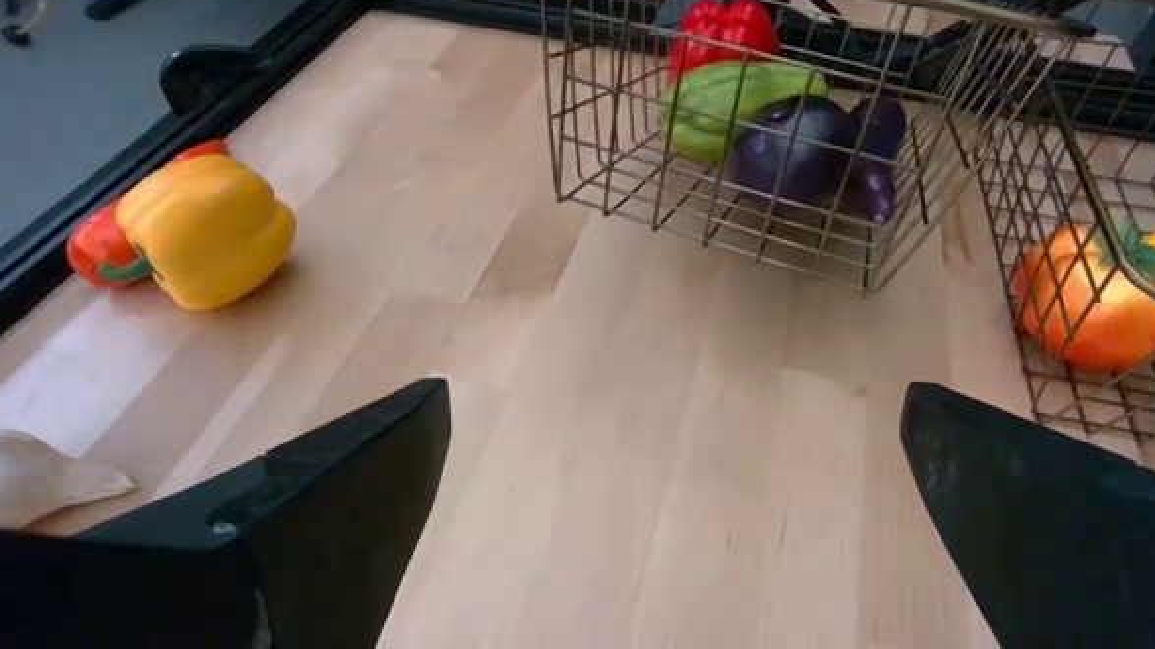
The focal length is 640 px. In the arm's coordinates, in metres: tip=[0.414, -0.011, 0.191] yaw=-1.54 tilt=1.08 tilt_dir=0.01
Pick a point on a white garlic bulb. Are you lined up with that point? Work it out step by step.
White garlic bulb: pixel (38, 482)
Where the gripper would land if it went straight down: below the picture
Offset right in the picture ≈ -0.256 m
Offset up in the picture ≈ 0.065 m
Picture right, in the arm's axes = (cos(yaw), sin(yaw)) = (cos(-1.54), sin(-1.54)) = (0.031, -1.000)
Picture up, in the arm's axes = (-sin(yaw), cos(yaw)) = (1.000, 0.031)
Move = offset right * picture right + offset up * picture up = -0.256 * (0.031, -1.000) + 0.065 * (1.000, 0.031) = (0.057, 0.258) m
Goal = tip + move = (0.414, -0.011) + (0.057, 0.258) = (0.471, 0.247) m
Distance to move = sqrt(0.057^2 + 0.258^2) = 0.264 m
Lined up (within 0.02 m)? 0.264 >= 0.02, so no
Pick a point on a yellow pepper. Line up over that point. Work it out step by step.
Yellow pepper: pixel (205, 219)
Where the gripper would land if it went straight down: below the picture
Offset right in the picture ≈ -0.226 m
Offset up in the picture ≈ 0.197 m
Picture right, in the arm's axes = (cos(yaw), sin(yaw)) = (cos(-1.54), sin(-1.54)) = (0.031, -1.000)
Picture up, in the arm's axes = (-sin(yaw), cos(yaw)) = (1.000, 0.031)
Move = offset right * picture right + offset up * picture up = -0.226 * (0.031, -1.000) + 0.197 * (1.000, 0.031) = (0.190, 0.232) m
Goal = tip + move = (0.414, -0.011) + (0.190, 0.232) = (0.604, 0.221) m
Distance to move = sqrt(0.190^2 + 0.232^2) = 0.300 m
Lined up already (within 0.02 m)? 0.300 >= 0.02, so no
